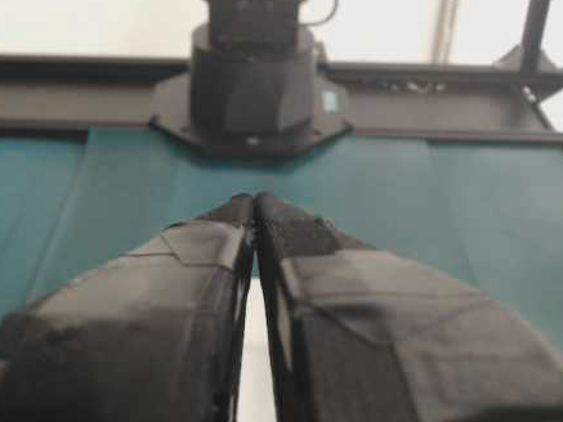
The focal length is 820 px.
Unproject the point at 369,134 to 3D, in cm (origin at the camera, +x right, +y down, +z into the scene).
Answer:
(8.6, -7.5, 80.5)

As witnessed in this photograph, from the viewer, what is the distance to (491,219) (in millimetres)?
698

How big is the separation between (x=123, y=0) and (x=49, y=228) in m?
0.879

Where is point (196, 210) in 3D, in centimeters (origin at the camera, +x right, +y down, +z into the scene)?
(-7.1, -0.1, 68.1)

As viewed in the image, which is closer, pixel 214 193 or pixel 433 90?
pixel 214 193

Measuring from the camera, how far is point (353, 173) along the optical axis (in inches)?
29.40

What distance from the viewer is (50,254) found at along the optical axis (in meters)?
0.627

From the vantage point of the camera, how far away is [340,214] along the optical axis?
2.261 ft

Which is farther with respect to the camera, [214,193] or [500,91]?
[500,91]

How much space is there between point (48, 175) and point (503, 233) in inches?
15.69

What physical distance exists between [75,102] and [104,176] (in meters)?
0.163

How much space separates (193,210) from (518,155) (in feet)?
1.069

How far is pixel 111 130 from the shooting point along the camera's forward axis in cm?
79.4

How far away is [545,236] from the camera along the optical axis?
2.240ft

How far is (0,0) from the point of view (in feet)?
4.747

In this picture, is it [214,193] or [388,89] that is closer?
[214,193]

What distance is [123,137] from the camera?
30.91 inches

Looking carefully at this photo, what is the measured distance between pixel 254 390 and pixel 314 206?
21.7 centimetres

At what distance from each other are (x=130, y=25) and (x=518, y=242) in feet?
3.247

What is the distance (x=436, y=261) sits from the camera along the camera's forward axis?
25.20 inches

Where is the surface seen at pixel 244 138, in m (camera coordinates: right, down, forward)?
(-0.035, -0.068, 0.766)
